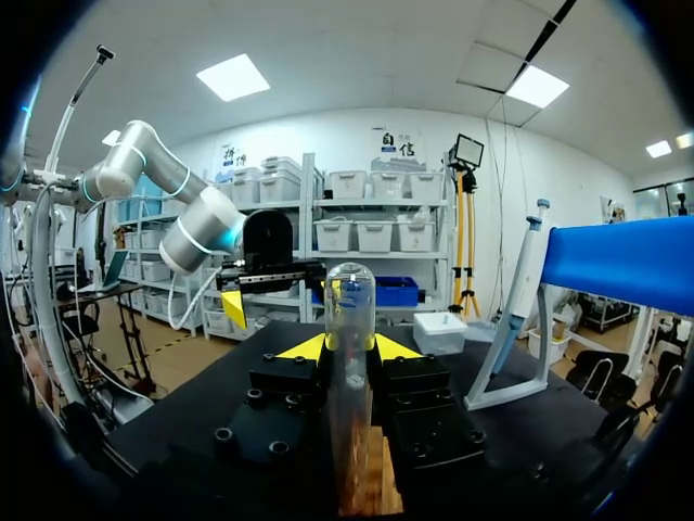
[INFO] the point at (345, 88) distance to camera: 1.9 meters
[INFO] depth at the point at (335, 91): 2.0 meters
[INFO] the point at (432, 176) depth from viewpoint: 1.7 meters
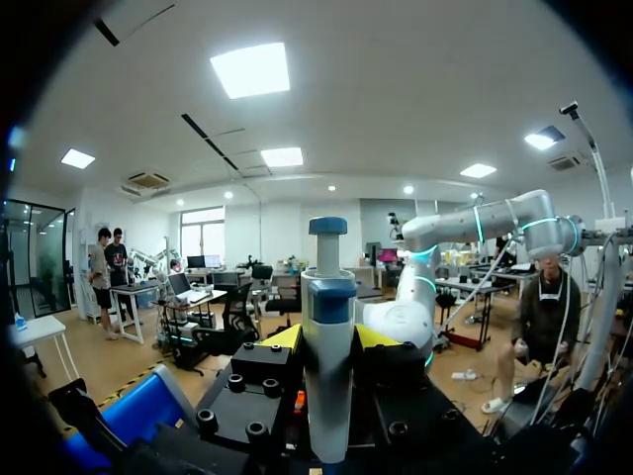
[INFO] the point at (154, 184) distance to camera: 2.9 meters
[INFO] depth at the point at (384, 206): 5.6 meters
[INFO] the point at (180, 152) depth from viewpoint: 2.2 meters
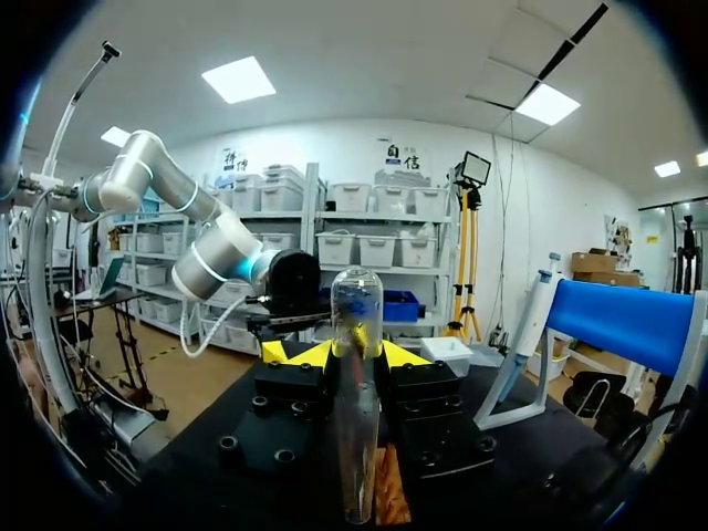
[INFO] the point at (416, 64) distance to camera: 1.4 meters
[INFO] depth at the point at (358, 66): 1.5 meters
[INFO] the point at (493, 149) depth from viewpoint: 2.3 meters
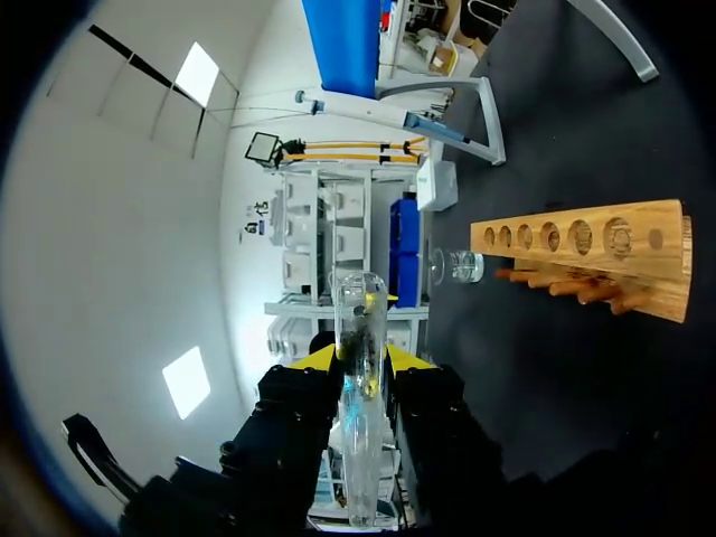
[INFO] the point at (175, 376) distance to camera: 1.4 meters
[INFO] depth at the point at (425, 68): 2.1 meters
[INFO] the point at (229, 160) depth from viewpoint: 2.3 meters
